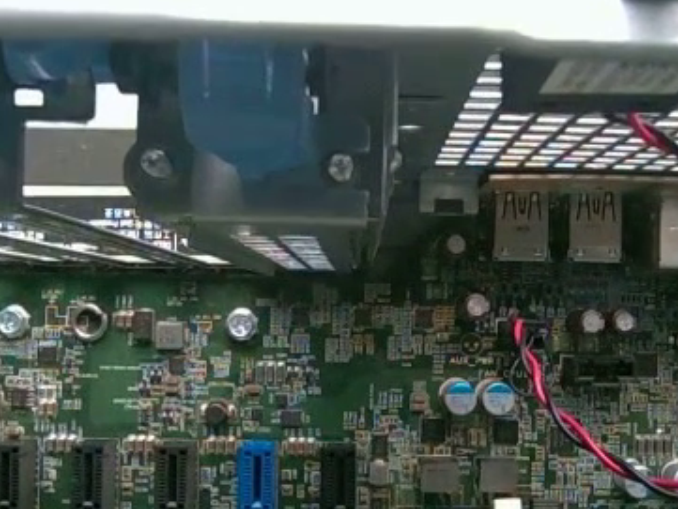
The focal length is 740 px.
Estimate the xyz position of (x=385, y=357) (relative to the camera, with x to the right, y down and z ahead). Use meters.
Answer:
(0.012, 0.027, 0.190)

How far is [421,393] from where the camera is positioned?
0.617 feet

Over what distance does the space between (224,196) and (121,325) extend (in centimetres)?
11.9

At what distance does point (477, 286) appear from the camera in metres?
0.190

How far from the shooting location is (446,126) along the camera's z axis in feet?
0.398

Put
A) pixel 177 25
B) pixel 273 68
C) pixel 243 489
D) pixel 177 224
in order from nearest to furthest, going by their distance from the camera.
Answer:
1. pixel 177 25
2. pixel 273 68
3. pixel 177 224
4. pixel 243 489

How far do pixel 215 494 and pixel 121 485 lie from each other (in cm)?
2.4

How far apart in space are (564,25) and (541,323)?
0.152 meters

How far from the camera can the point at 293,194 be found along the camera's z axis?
8.3cm

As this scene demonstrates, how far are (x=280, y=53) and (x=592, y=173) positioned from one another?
0.106 m

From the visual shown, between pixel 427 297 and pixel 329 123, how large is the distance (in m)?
0.115

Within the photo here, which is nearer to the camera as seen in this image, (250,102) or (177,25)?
(177,25)

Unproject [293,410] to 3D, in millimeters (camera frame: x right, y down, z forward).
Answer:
(-11, 40, 189)

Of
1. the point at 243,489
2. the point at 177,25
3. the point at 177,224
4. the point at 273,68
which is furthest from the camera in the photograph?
the point at 243,489

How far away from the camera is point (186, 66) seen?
6.9 centimetres

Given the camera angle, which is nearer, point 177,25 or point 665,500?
point 177,25

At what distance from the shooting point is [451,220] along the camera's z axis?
0.603ft

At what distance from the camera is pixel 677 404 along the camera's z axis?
0.187 m

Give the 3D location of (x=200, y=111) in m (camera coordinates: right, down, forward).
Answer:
(-0.013, -0.013, 0.071)

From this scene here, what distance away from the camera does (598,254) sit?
17.5 cm

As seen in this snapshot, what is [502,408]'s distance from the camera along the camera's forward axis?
0.179 meters

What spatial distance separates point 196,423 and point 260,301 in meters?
0.035
